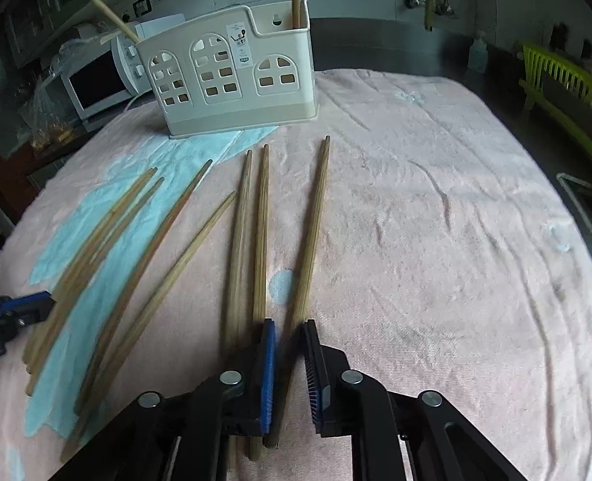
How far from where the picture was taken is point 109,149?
1.119 feet

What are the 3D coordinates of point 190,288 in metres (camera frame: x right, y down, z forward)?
(-0.064, 0.028, 0.150)

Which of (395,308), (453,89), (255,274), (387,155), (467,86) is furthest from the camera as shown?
(467,86)

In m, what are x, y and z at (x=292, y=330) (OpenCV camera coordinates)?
(-0.001, 0.044, 0.125)

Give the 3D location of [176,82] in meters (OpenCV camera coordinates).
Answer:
(-0.132, -0.184, 0.239)

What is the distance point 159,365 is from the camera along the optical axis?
0.119 metres

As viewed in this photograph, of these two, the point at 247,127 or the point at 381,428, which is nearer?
the point at 381,428

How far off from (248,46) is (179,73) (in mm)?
85

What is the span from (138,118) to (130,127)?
0.041 meters

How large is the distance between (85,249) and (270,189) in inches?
7.10

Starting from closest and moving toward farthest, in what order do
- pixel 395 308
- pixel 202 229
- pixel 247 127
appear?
pixel 395 308 → pixel 202 229 → pixel 247 127

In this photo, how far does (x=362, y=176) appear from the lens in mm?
197

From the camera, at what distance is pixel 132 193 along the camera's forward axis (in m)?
0.228

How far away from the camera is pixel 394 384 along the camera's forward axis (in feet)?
0.335

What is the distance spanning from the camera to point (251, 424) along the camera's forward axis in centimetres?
6.1

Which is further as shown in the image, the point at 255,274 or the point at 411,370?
the point at 255,274

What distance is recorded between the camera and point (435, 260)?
142 mm

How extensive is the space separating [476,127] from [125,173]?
0.434 metres

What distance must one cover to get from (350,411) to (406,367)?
0.054 meters

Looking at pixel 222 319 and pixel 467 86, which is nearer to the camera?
pixel 222 319

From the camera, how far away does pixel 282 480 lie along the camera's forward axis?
0.257 ft

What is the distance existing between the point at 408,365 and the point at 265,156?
0.196 m

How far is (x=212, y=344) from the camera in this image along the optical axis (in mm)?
125
